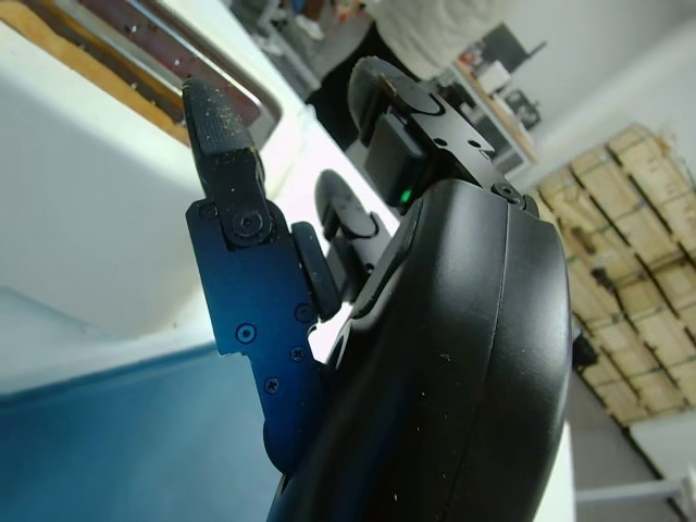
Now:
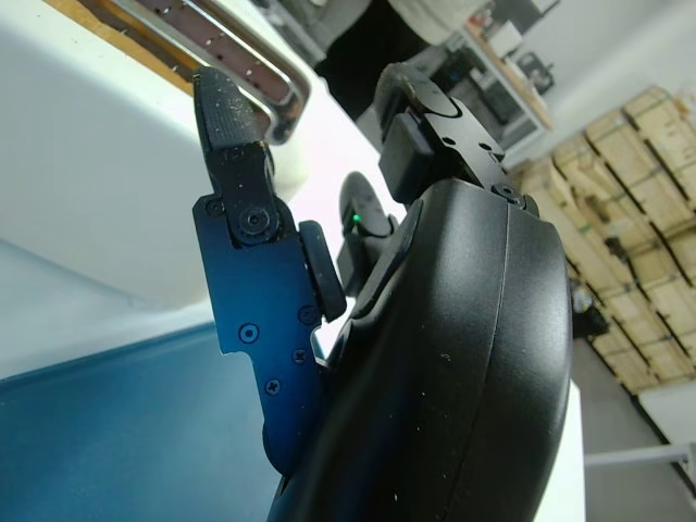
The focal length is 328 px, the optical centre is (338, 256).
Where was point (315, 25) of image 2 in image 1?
[313, 57]
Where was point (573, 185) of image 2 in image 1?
[559, 216]
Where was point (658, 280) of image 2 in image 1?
[645, 311]
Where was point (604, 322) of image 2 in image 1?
[593, 352]
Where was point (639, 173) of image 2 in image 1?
[624, 207]
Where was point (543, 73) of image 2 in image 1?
[529, 110]
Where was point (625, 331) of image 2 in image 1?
[614, 362]
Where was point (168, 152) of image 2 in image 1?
[112, 172]
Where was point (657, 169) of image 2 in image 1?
[641, 203]
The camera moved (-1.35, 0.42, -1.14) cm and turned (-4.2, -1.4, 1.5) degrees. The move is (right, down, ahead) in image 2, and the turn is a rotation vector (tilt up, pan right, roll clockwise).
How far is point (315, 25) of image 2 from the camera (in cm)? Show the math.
Match in image 1: (313, 57)
Lens distortion: small
Without the rotation = (313, 57) rotated by (4.2, 1.4, -1.5) degrees = (314, 24)
Disparity in x = 314 - 315 = -1 px, too small to triangulate
Estimated depth ~ 258.9 cm
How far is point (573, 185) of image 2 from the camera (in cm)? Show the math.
Match in image 1: (559, 216)
Lens distortion: small
Without the rotation = (559, 216) rotated by (4.2, 1.4, -1.5) degrees = (572, 184)
Disparity in x = 572 - 573 = -1 px, too small to triangulate
Estimated depth ~ 280.3 cm
